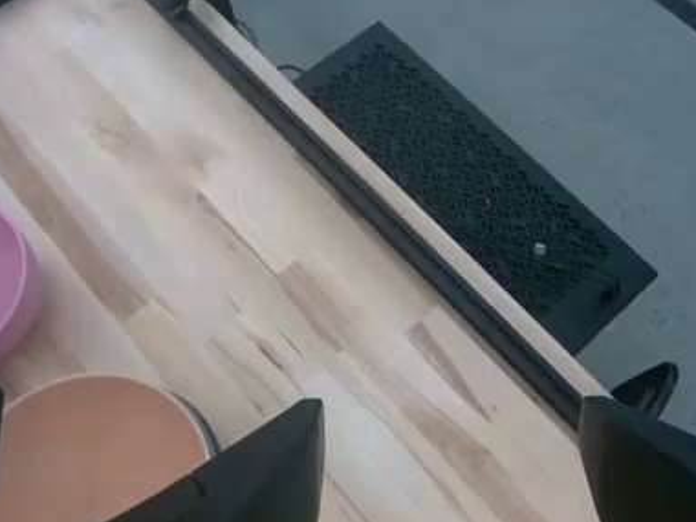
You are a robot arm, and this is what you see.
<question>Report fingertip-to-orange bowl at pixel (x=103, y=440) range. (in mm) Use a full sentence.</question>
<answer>The distance separating the orange bowl at pixel (x=103, y=440) from the fingertips is 439 mm.</answer>
